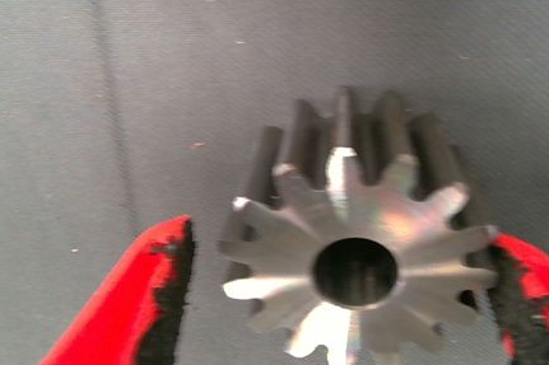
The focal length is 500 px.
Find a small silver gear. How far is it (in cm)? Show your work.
Position in the image: (358, 270)
Endpoints: (227, 257), (464, 257)
Size in the image = 464 - 227 = 237 px
Physical size ~ 4.0 cm
Depth = focal length * physical size / size in the image = 500 * 4.0 / 237 = 8.4 cm
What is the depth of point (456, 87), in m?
0.102
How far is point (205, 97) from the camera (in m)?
0.108
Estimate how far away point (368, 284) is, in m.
0.090
